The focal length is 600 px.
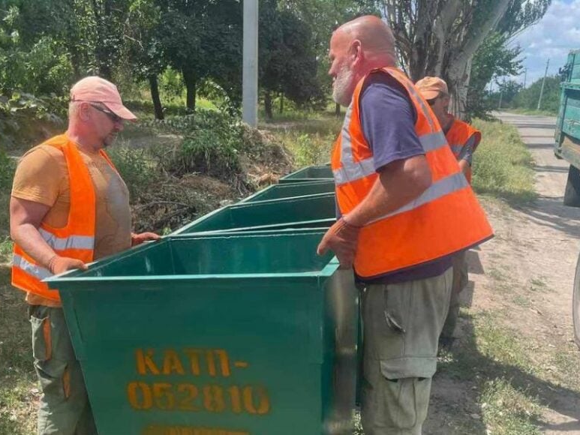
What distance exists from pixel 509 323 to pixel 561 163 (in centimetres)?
1578

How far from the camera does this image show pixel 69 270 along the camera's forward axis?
2.16 m

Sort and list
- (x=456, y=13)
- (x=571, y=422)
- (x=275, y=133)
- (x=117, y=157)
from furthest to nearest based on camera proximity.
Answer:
(x=275, y=133)
(x=456, y=13)
(x=117, y=157)
(x=571, y=422)

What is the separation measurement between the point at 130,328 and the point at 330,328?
2.28ft

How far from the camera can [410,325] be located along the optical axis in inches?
84.7

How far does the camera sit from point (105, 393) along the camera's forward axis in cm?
213

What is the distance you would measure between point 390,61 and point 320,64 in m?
26.7

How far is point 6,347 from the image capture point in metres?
4.13

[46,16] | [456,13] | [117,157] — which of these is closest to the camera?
[117,157]

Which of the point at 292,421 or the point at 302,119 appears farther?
the point at 302,119

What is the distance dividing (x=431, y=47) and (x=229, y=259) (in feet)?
30.1

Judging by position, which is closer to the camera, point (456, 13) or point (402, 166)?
point (402, 166)

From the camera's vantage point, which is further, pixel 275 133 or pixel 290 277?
pixel 275 133

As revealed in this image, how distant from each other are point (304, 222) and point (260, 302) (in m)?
1.34

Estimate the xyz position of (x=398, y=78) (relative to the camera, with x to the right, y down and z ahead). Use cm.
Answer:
(36, -46, 203)

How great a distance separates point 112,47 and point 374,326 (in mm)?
19011

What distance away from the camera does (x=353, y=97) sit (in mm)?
2097

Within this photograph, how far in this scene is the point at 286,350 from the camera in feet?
6.37

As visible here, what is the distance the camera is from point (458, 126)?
4114 mm

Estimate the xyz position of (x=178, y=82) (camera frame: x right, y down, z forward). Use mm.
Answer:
(-4970, -5983, 26525)

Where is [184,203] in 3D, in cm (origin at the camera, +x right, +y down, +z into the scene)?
(-124, -16, 701)

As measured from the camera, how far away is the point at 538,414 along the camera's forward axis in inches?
146

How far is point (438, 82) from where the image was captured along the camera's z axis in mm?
3868
